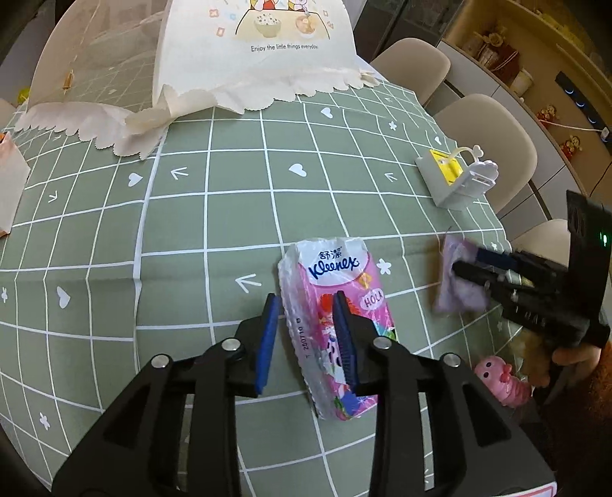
**For pixel (x=323, y=73) and the green checked tabletop at pixel (x=191, y=237), which is farther from the camera?
[1] the green checked tabletop at pixel (x=191, y=237)
[2] pixel (x=323, y=73)**
2

**From the camera, how far is pixel (x=336, y=179)?
[1] 108 mm
[2] 199 mm**
2

**is pixel (x=230, y=330) further away than 73 mm from cam
[1] Yes
[2] No**
1

**Relative to the camera, is pixel (x=435, y=228) nearer than pixel (x=155, y=121)?
[1] Yes
[2] No**
2

**distance from camera to pixel (x=174, y=74)?
[1] 145 mm
[2] 74 mm**
1

**I want to know how far the green checked tabletop at pixel (x=191, y=237) is from pixel (x=230, y=330).
[1] 38 mm
[2] 111 mm
[3] 65 mm**
3

**Pixel (x=307, y=272) and pixel (x=336, y=179): distance?
[1] 26 mm
[2] 50 mm
[3] 194 mm
[4] 99 mm**
4

**Camera-to-pixel (x=307, y=272) range?
[1] 35 mm
[2] 276 mm
[3] 139 mm
[4] 70 mm**
3

